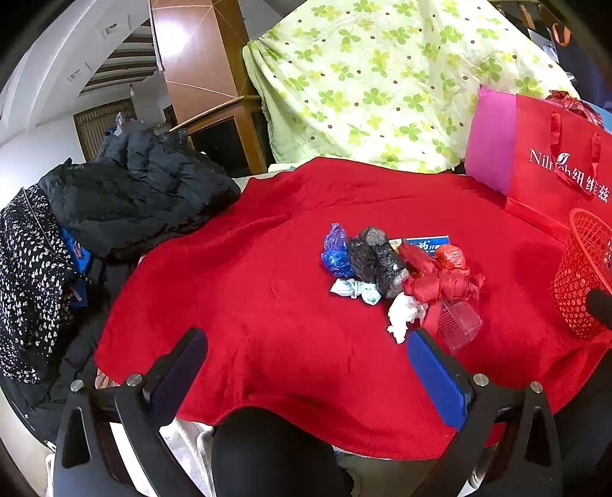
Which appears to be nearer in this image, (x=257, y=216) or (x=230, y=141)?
(x=257, y=216)

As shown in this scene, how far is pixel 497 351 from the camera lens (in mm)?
233

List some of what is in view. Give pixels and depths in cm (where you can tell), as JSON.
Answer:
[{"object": "green clover quilt", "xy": [383, 77], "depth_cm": 80.2}, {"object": "clear plastic comb", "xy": [457, 323]}, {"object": "blue carton", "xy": [428, 242], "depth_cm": 39.4}, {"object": "blue plastic bag", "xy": [335, 254], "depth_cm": 42.0}, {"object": "red blanket", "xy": [249, 306], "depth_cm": 43.3}]

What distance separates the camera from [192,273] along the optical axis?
51.1 centimetres

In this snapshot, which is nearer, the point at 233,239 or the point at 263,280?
the point at 263,280

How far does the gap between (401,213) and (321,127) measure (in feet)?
1.932

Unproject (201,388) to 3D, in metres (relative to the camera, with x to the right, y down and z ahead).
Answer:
(-0.169, 0.204, 0.315)

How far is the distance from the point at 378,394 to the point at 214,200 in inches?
23.99

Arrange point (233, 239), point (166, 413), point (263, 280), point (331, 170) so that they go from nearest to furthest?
point (166, 413)
point (263, 280)
point (233, 239)
point (331, 170)

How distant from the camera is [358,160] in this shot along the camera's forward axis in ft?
3.015

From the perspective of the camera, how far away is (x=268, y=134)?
3.574 ft

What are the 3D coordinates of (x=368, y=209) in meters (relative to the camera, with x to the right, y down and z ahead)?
(0.172, -0.147, 0.620)

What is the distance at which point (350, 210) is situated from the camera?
0.639m

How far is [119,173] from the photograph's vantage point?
57.3 cm

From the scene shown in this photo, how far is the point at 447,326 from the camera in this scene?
0.273 metres

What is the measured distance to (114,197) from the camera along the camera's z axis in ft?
1.573

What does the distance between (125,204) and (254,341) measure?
1.697 feet

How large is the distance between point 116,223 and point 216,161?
2.468ft
